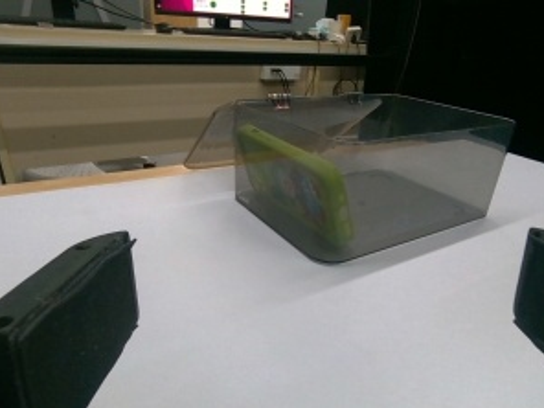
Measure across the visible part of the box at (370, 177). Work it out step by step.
True size ≈ 25.6 cm
Edge pixels: (236, 177), (497, 177)
Size in pixels = 497 − 236 = 261 px
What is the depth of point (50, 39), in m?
1.197
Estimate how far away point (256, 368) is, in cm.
21.4
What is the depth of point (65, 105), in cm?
129.9
